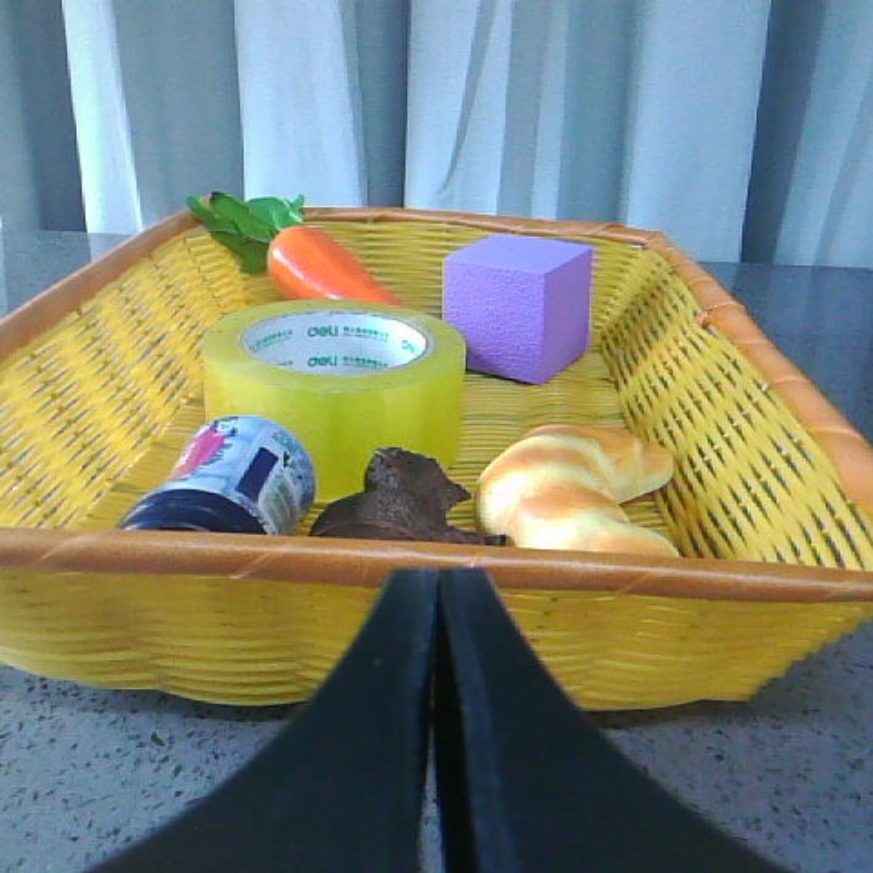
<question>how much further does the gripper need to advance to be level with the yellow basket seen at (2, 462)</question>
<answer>17.3 cm</answer>
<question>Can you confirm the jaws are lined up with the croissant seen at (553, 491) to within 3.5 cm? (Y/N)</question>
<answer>N</answer>
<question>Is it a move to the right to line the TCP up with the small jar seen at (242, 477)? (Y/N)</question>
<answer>N</answer>
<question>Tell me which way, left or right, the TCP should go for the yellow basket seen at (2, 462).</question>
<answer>Left</answer>
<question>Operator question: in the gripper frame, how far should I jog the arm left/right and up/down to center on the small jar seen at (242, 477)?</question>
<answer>Left: 6.3 cm, down: 4.3 cm</answer>
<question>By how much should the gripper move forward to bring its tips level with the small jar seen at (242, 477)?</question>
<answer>15.2 cm</answer>
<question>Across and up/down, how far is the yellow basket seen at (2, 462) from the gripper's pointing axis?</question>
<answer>Left: 14.6 cm, down: 4.8 cm</answer>
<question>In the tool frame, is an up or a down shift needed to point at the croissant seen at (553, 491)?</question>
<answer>Down</answer>
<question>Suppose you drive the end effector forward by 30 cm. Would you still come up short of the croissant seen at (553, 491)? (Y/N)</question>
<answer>N</answer>
